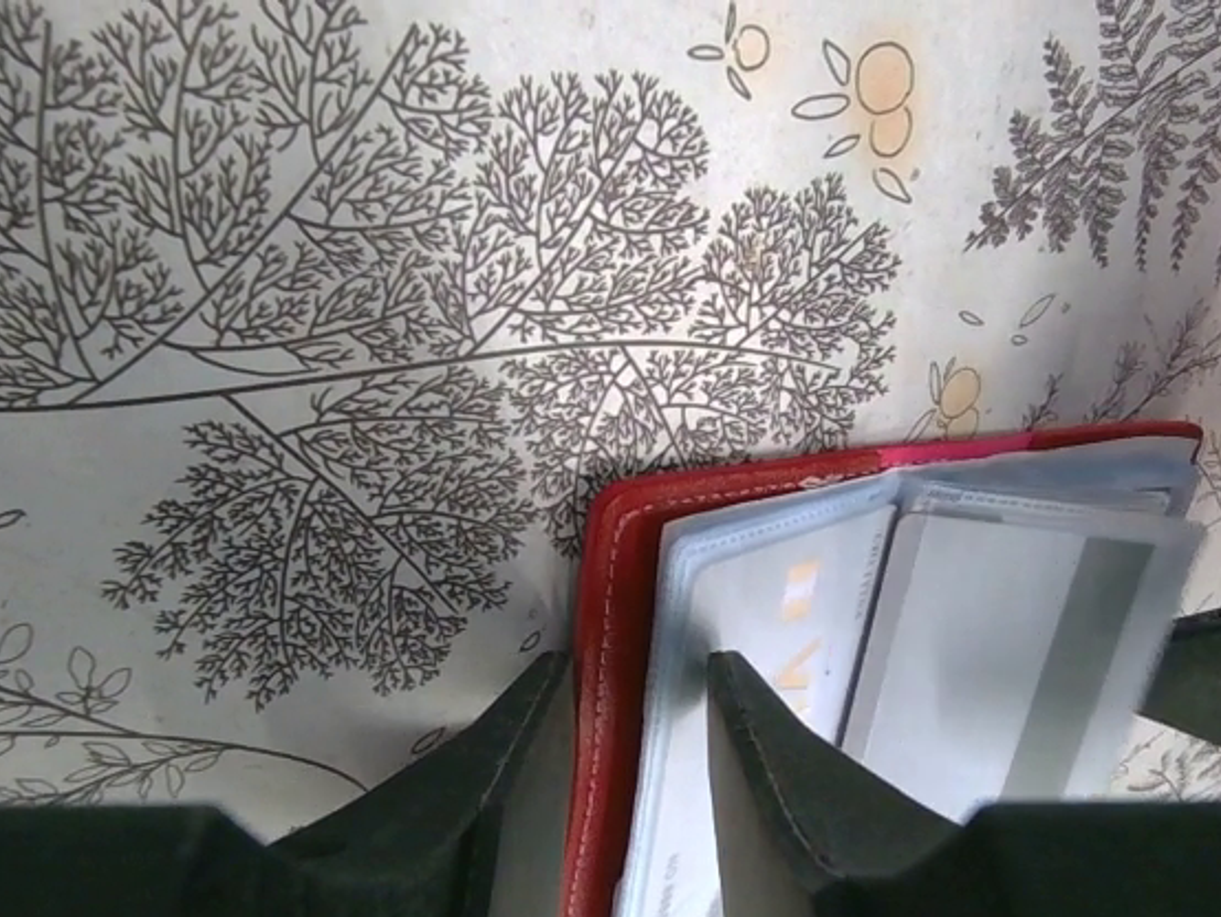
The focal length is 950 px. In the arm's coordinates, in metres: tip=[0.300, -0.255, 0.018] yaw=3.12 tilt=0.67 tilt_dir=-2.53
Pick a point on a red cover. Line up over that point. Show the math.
Red cover: at (642, 501)
Going straight down, the gripper lands at: (643, 658)
Gap right in the image ≈ 0.003 m
Gap up in the image ≈ 0.025 m
Image right, in the arm's axes = (cos(yaw), sin(yaw)) = (cos(3.12), sin(3.12)) = (-1.000, 0.022)
Image up, in the arm's axes = (-sin(yaw), cos(yaw)) = (-0.022, -1.000)
Move = gap right × image right + gap up × image up = 0.003 × (-1.000, 0.022) + 0.025 × (-0.022, -1.000) = (-0.004, -0.025) m
Goal = tip + move = (0.300, -0.255) + (-0.004, -0.025) = (0.296, -0.280) m
Distance to move = √((-0.004)² + (-0.025)²) = 0.025 m
Lined up to begin with (within 0.02 m)? 0.025 ≥ 0.02, so no
